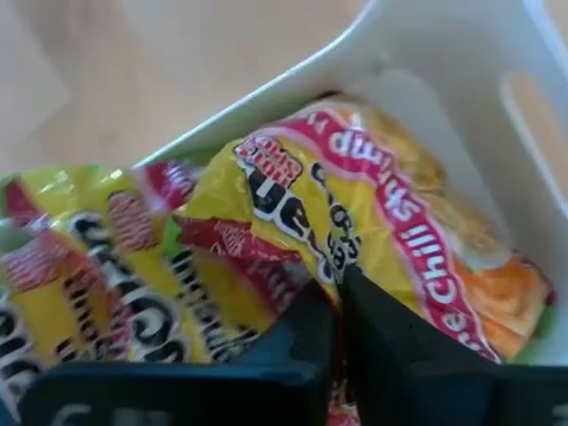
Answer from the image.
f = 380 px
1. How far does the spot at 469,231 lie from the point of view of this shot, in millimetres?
135 millimetres
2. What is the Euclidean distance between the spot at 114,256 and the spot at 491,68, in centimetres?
17.9 centimetres
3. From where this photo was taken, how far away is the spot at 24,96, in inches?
8.3 inches
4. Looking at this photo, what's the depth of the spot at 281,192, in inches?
4.3 inches
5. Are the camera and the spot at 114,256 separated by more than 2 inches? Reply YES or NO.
YES
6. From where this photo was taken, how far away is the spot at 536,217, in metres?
0.179 metres
